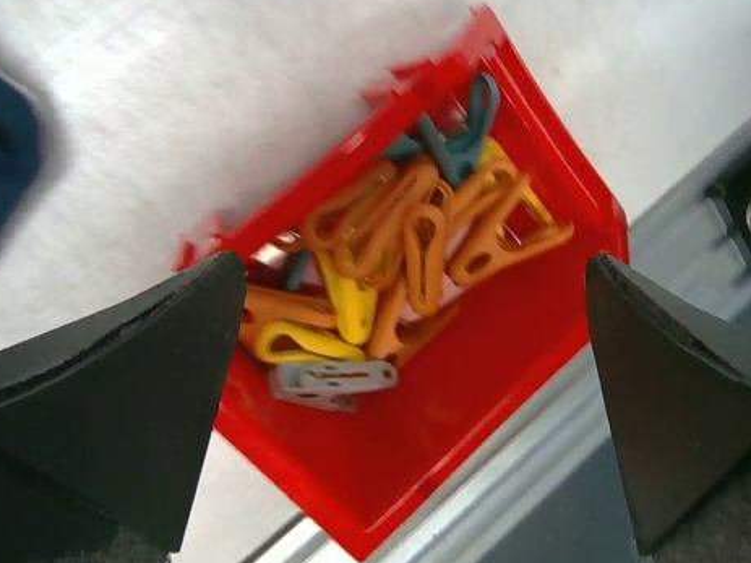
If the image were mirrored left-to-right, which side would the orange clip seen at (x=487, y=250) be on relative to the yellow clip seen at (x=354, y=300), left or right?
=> left
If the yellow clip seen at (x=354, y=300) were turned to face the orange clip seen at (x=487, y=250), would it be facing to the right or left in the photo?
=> right
